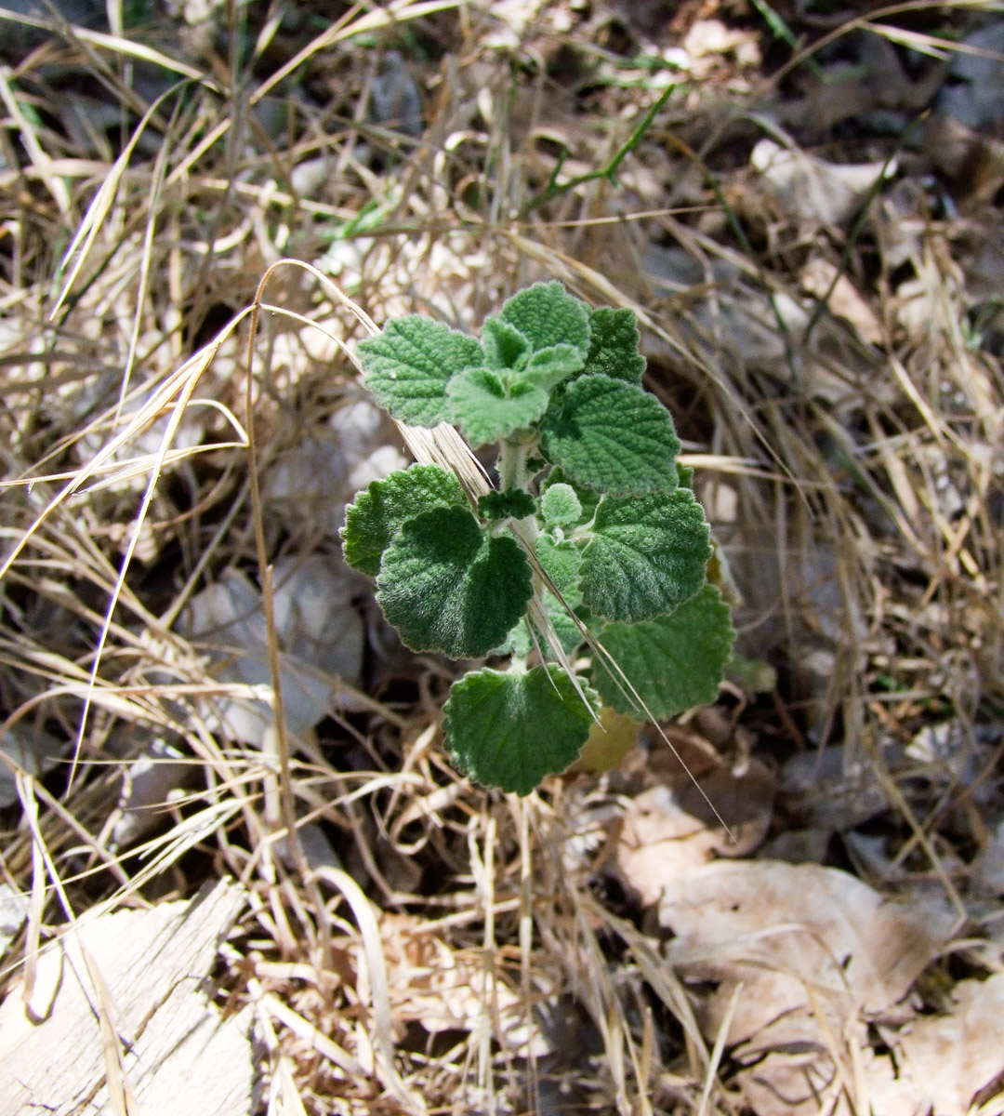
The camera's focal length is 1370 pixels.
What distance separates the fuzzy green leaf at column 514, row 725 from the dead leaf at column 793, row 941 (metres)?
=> Estimated: 0.114 m.
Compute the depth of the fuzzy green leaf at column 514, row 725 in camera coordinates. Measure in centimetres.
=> Estimated at 30.6 cm.
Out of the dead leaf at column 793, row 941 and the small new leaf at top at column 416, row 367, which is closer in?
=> The closer one is the small new leaf at top.
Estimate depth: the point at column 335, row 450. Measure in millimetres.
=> Depth: 422 mm.
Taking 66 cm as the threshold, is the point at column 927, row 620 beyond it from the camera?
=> no
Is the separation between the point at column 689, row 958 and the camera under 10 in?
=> no
